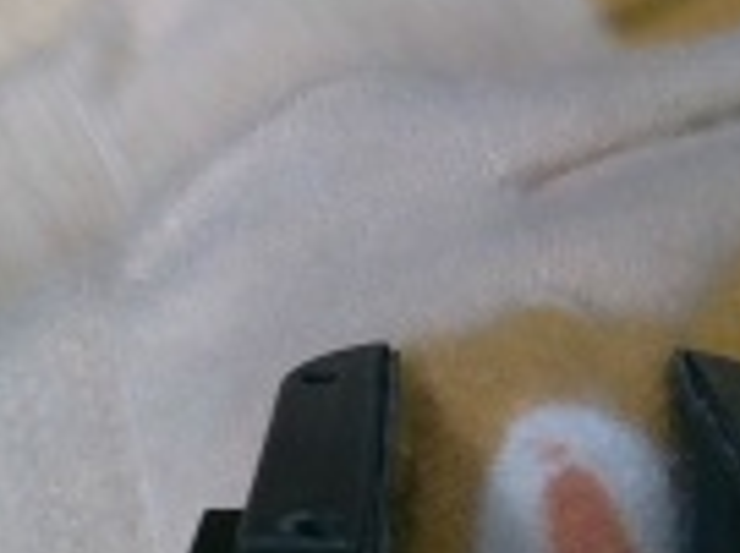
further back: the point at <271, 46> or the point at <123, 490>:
The point at <271, 46>.
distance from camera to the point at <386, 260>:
0.133 meters.
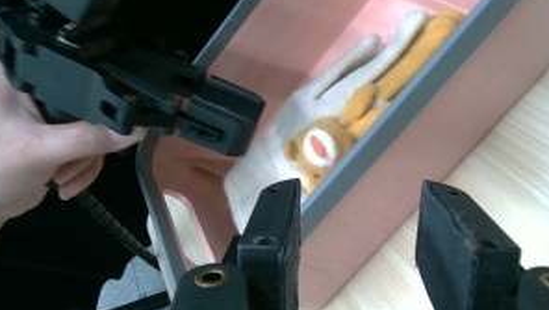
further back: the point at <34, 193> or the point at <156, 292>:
The point at <156, 292>.
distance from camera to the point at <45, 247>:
1.275 meters.
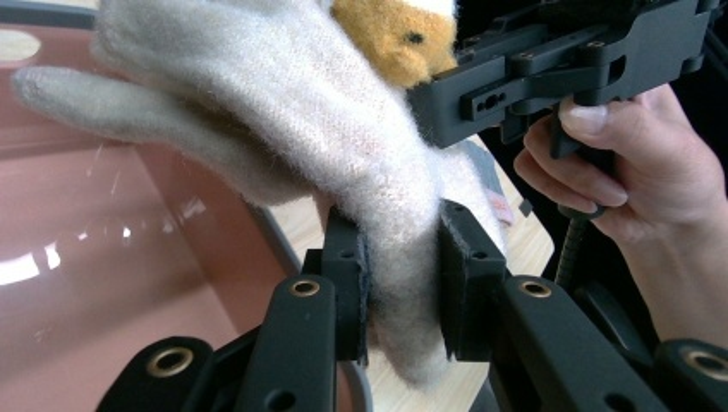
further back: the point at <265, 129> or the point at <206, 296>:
The point at <206, 296>.
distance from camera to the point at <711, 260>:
0.178 meters.
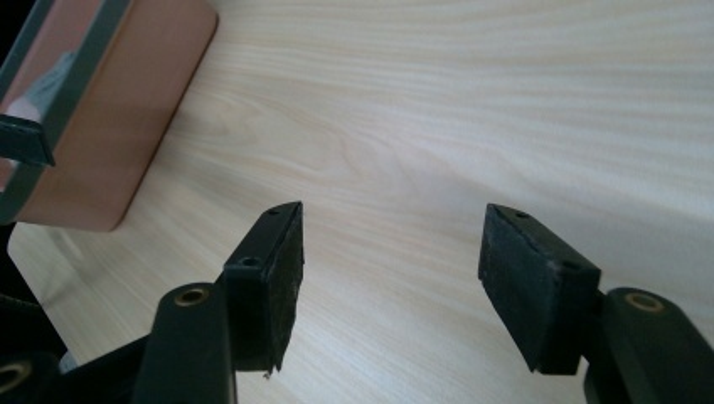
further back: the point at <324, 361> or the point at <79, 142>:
The point at <79, 142>.
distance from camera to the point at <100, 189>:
0.319 meters.
